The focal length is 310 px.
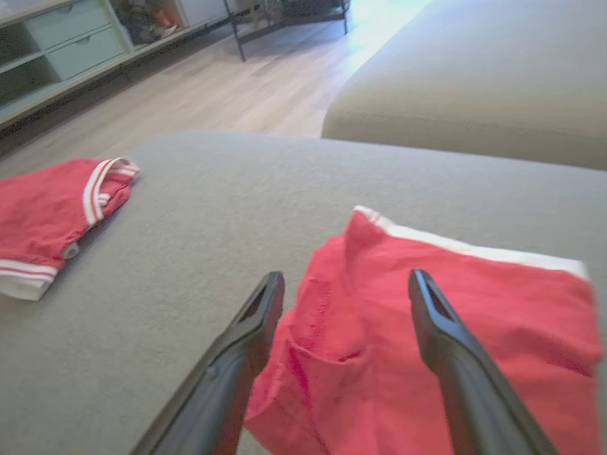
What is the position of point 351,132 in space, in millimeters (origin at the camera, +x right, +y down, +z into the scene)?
(88, -170, 569)

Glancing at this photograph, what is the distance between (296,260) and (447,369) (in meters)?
0.19

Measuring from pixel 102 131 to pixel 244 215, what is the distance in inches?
68.59

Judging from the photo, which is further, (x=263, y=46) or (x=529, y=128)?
(x=263, y=46)

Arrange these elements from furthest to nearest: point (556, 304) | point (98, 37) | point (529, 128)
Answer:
point (98, 37), point (529, 128), point (556, 304)

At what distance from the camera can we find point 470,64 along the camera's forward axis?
532 millimetres

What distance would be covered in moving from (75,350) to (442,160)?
376 millimetres

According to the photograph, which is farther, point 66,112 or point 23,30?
point 66,112

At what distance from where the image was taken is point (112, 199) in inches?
14.98

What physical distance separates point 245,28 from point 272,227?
9.596ft

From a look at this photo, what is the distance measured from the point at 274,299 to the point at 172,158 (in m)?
0.41

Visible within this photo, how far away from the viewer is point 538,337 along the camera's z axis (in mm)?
130

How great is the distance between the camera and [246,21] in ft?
9.29

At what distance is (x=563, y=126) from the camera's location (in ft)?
1.32

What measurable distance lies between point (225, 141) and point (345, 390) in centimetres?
40.8

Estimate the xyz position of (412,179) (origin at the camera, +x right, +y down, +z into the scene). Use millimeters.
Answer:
(110, -48, 308)

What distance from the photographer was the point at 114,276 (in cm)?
30.0

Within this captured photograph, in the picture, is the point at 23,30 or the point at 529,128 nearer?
the point at 529,128

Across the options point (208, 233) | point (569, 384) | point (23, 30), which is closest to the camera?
point (569, 384)

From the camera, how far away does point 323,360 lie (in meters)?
0.14

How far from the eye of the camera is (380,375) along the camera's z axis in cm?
13.8

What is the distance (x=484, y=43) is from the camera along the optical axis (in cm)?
59.0

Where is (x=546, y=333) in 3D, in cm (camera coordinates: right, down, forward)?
(11.3, 5.0, 12.9)
